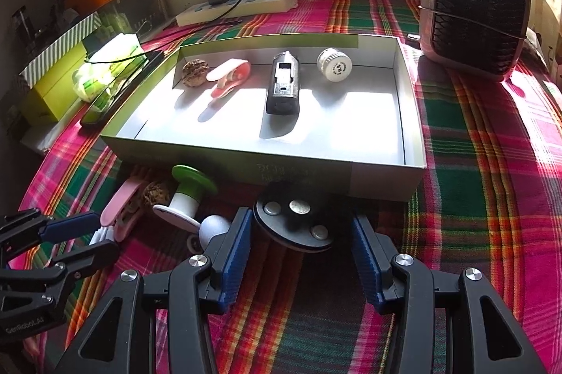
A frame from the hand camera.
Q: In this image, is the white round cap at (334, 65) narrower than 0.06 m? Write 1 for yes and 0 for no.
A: 1
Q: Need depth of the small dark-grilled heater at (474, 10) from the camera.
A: I'd say 15 cm.
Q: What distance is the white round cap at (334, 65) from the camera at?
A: Estimated at 20 cm.
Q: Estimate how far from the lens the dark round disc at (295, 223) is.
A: Depth: 11 cm.
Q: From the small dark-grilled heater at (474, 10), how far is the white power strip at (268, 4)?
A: They're about 33 cm apart.
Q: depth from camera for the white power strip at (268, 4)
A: 36 cm or so.
